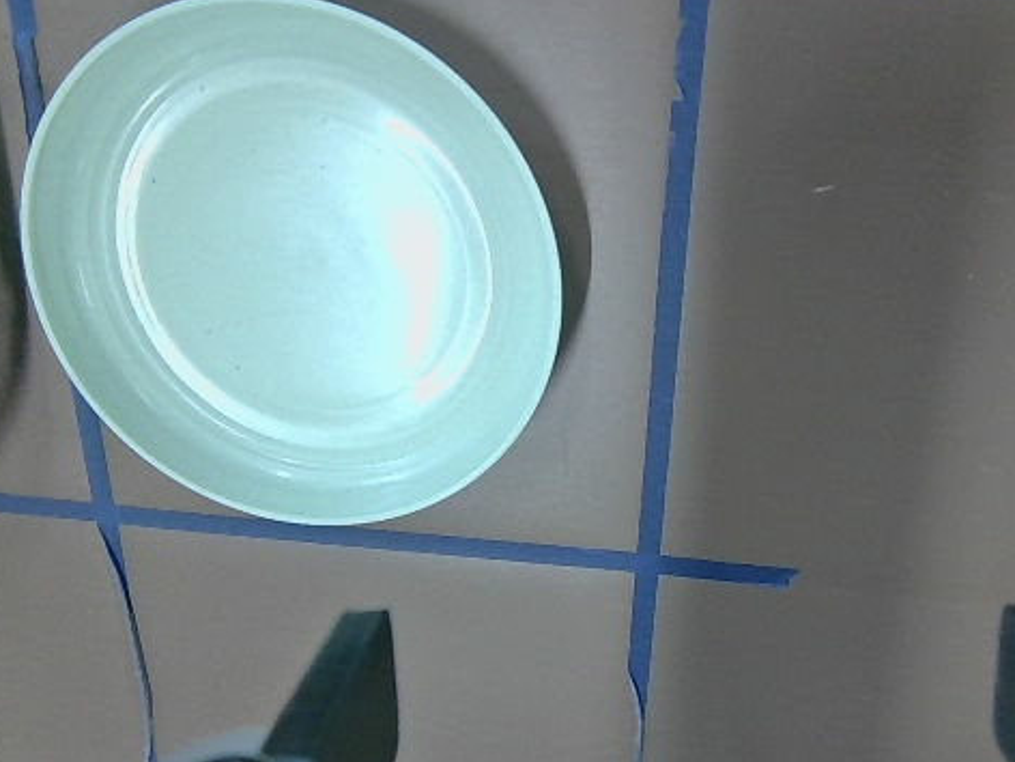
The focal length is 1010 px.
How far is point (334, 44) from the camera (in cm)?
33.6
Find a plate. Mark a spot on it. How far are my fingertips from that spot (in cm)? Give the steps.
Where the fingertips would meet: pixel (693, 631), depth ≈ 15.9 cm
Plate: pixel (291, 248), depth ≈ 37.7 cm
Ahead = object depth - fingertip depth = 37.7 - 15.9 = 21.8 cm
Right of the fingertips ≈ -13.5 cm
Down from the fingertips ≈ -9.0 cm
Total distance = √(ahead² + right² + down²) = √(21.8² + (-13.5)² + (-9.0)²) = 27.2 cm
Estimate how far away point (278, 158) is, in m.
0.36
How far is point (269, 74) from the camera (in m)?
0.35
